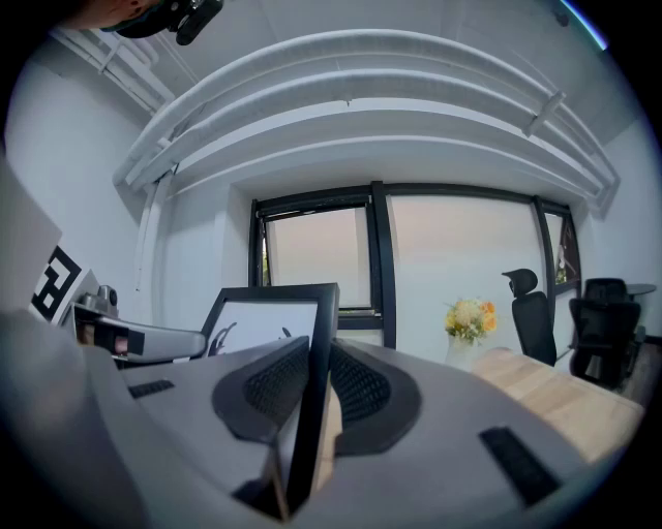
1. Measure pixel x=449, y=224 to pixel x=214, y=265, straight line. (Unit: metres)
1.513
2. Need the closer of pixel x=449, y=224 and pixel x=413, y=146 to the camera.
pixel x=413, y=146
3. Assess if pixel x=189, y=358 is at a larger distance from the camera than pixel x=214, y=265. True or false?
false
4. Pixel x=348, y=237 or pixel x=232, y=290, which one's closer?
pixel x=232, y=290
5. From this vantage point, how far off is pixel x=231, y=358, in metres?
0.068
6. Tell me the distance between pixel x=231, y=358 and pixel x=348, y=237. (Unit: metres)
1.063
